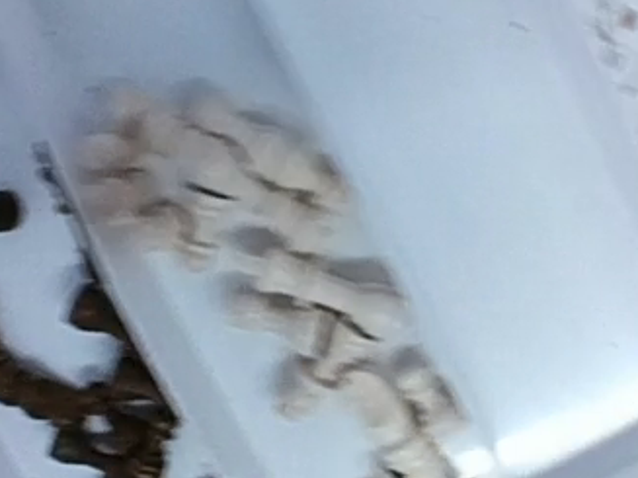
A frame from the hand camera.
Calculate the distance from the surface at (178, 135) to the surface at (637, 170).
A: 15.3 cm
B: 8.2 cm
C: 28.5 cm
D: 53.1 cm
Answer: A
What's the length of the vector from the surface at (53, 207) to the surface at (16, 8)?
A: 7.4 cm
B: 4.4 cm
Answer: A
What distance is the surface at (53, 207) from the camera at?
A: 4.3 cm
B: 13.1 cm
C: 23.0 cm
D: 7.5 cm
Answer: C
Give me the depth of the surface at (100, 227).
A: 12.9 cm
B: 8.4 cm
C: 5.4 cm
D: 20.0 cm
Answer: D
How far into the scene is the surface at (162, 51), counting from the camera?
A: 21.7 cm
B: 33.6 cm
C: 80.2 cm
D: 51.9 cm
Answer: A
Report the point-to-point distance between the surface at (244, 344) and the surface at (162, 51).
A: 10.4 cm
B: 15.9 cm
C: 24.1 cm
Answer: A
